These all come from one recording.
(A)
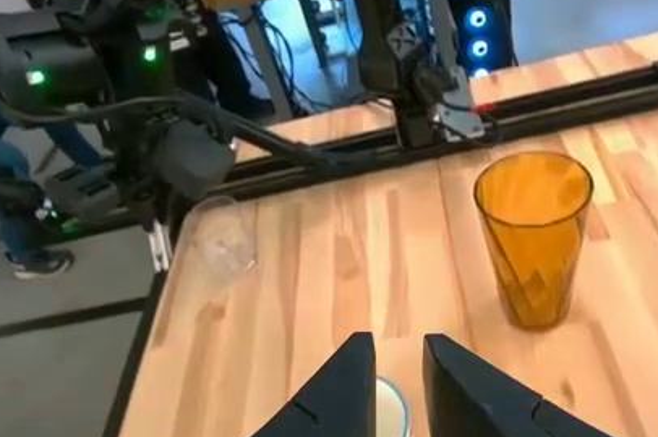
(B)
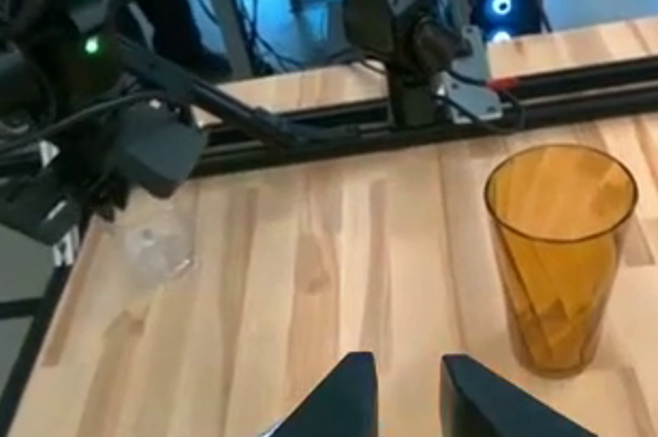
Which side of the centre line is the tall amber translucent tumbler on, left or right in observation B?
right

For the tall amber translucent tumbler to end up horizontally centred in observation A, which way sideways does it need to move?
left

